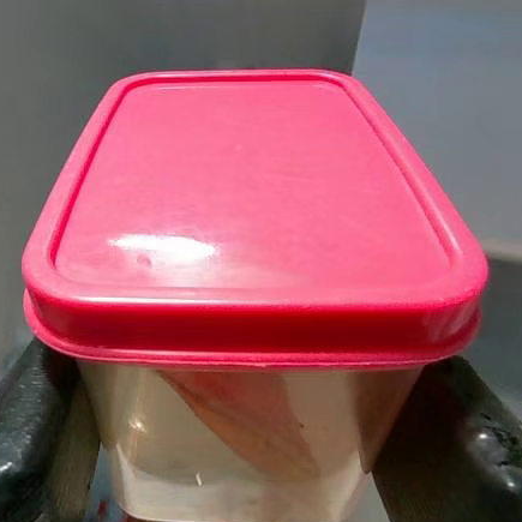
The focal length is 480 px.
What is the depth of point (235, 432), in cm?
7.7
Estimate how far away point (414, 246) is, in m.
0.07
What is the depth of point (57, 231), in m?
0.07
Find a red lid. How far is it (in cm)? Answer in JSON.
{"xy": [238, 219], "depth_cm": 7.2}
